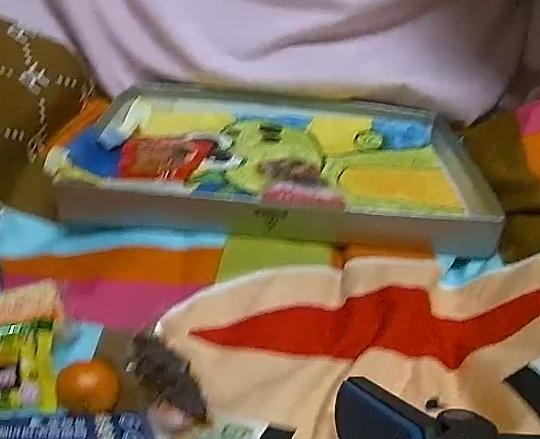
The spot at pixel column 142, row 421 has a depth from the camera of 0.300 metres.
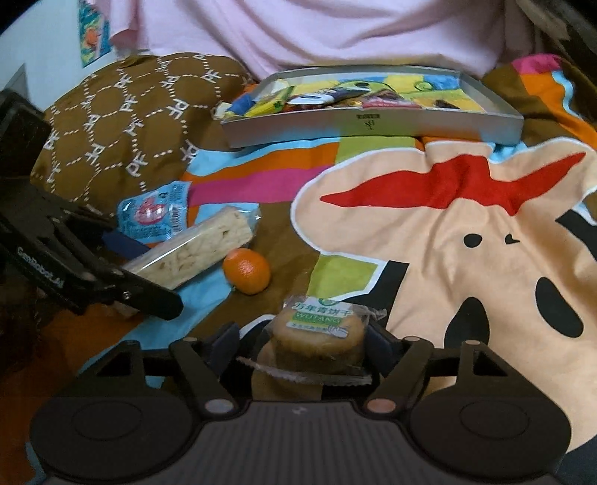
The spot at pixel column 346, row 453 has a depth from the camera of 0.042 metres.
